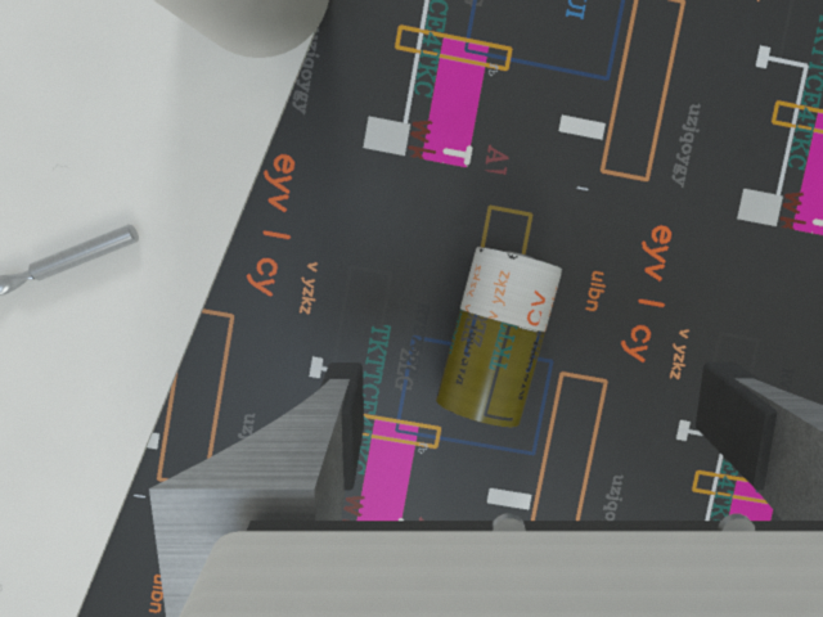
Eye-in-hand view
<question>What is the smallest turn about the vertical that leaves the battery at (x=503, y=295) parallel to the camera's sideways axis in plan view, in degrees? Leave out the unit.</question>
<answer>75</answer>
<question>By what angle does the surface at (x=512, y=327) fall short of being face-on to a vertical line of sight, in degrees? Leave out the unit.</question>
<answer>3</answer>
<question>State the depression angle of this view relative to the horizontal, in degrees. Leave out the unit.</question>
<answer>85</answer>
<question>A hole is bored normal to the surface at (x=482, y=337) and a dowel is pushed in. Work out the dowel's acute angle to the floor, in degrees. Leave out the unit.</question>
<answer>60</answer>
